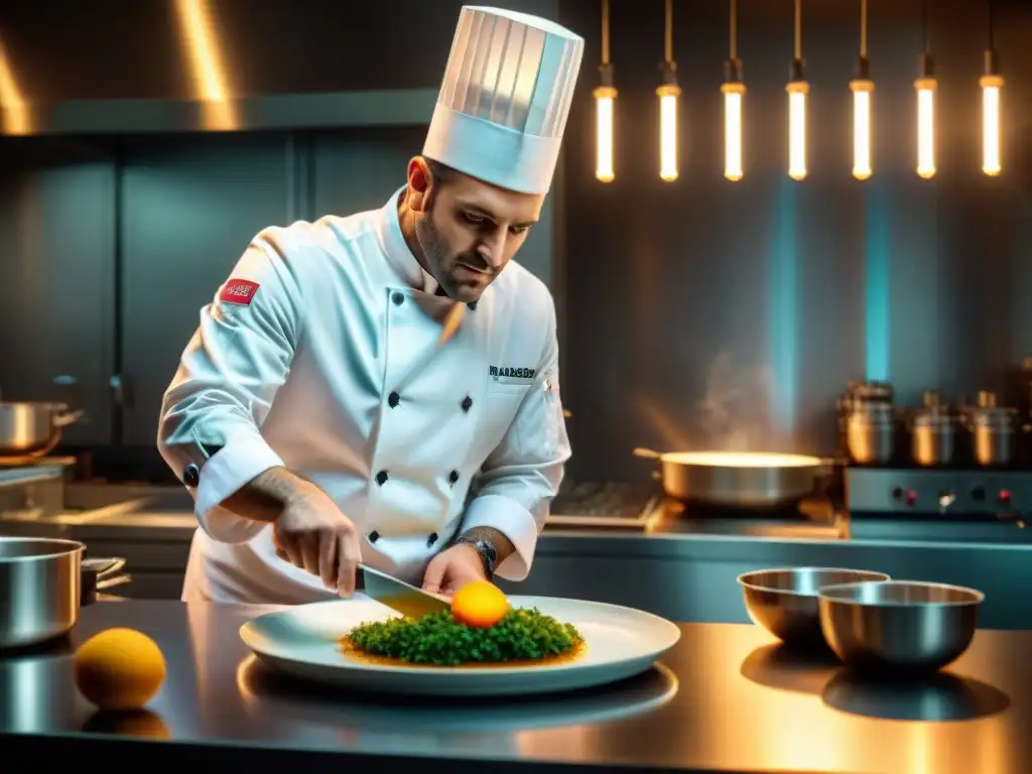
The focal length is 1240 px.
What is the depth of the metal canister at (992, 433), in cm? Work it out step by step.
Opposite edges: (993, 406), (992, 467)
Physical size ~ 15.7 cm
Apparent size = sqrt((993 - 992)**2 + (467 - 406)**2) = 61 px
Distance = focal length * physical size / apparent size = 1240 * 15.7 / 61 = 319.1 cm
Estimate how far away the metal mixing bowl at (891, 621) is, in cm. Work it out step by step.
Opposite edges: (820, 621), (976, 629)
Physical size ~ 16.2 cm
Apparent size = sqrt((976 - 820)**2 + (629 - 621)**2) = 156 px
Distance = focal length * physical size / apparent size = 1240 * 16.2 / 156 = 128.8 cm
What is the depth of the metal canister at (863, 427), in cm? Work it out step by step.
Opposite edges: (865, 380), (869, 465)
Physical size ~ 23.9 cm
Apparent size = sqrt((869 - 865)**2 + (465 - 380)**2) = 85 px
Distance = focal length * physical size / apparent size = 1240 * 23.9 / 85 = 348.7 cm
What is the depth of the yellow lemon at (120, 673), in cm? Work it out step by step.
Opposite edges: (73, 668), (166, 668)
Physical size ~ 8.6 cm
Apparent size = 166 - 73 = 93 px
Distance = focal length * physical size / apparent size = 1240 * 8.6 / 93 = 114.7 cm
